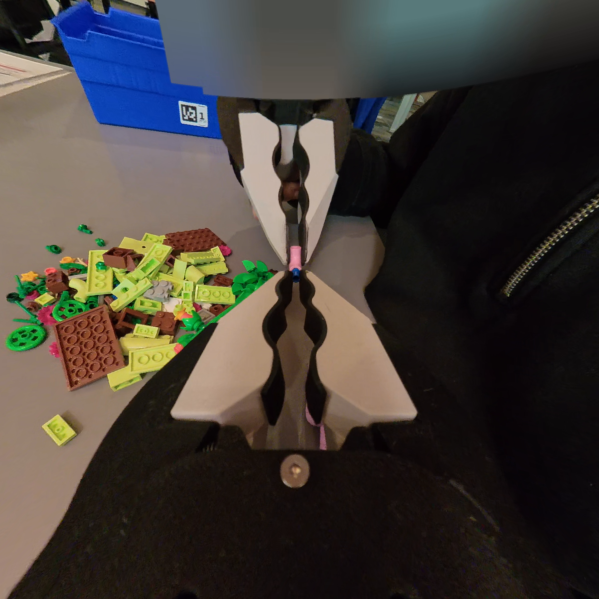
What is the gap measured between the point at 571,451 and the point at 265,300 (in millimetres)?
159

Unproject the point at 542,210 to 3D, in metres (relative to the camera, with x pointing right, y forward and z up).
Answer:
(0.147, 0.152, 0.054)

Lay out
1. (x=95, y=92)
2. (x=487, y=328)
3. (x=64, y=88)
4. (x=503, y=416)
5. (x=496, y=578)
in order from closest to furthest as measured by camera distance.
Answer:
(x=496, y=578), (x=503, y=416), (x=487, y=328), (x=95, y=92), (x=64, y=88)

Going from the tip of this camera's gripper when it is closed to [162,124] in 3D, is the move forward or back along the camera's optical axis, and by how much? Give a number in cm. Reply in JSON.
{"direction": "forward", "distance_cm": 23.9}

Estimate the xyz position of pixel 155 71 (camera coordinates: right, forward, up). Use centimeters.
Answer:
(-19.4, 33.8, 30.6)

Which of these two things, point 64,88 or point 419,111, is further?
point 64,88

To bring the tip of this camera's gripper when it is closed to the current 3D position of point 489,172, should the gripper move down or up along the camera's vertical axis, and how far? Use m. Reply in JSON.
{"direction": "up", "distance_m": 0.080}

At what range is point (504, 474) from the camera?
0.14 m

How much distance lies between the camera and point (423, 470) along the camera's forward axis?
50mm

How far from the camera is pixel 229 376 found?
0.244 feet

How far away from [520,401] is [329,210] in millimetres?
292

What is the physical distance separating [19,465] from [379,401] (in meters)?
0.19

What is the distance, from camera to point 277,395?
70 millimetres

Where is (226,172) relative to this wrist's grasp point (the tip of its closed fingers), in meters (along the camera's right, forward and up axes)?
(-0.106, 0.216, 0.171)

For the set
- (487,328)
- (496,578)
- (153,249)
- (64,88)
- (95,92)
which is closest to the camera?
(496,578)

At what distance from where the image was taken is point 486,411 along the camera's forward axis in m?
0.16

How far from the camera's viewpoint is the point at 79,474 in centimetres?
13.3

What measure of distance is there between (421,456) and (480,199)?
0.21 meters

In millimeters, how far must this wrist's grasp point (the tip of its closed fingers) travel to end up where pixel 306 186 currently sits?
59

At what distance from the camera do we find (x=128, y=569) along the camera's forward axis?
39mm

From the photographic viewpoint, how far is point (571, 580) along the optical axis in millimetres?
119

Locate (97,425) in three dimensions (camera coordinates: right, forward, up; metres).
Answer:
(-0.119, 0.148, -0.074)

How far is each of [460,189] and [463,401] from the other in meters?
0.17

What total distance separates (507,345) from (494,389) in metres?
0.03

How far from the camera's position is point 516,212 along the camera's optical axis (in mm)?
166

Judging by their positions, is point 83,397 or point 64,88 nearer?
point 83,397

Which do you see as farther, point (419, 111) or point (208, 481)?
point (419, 111)
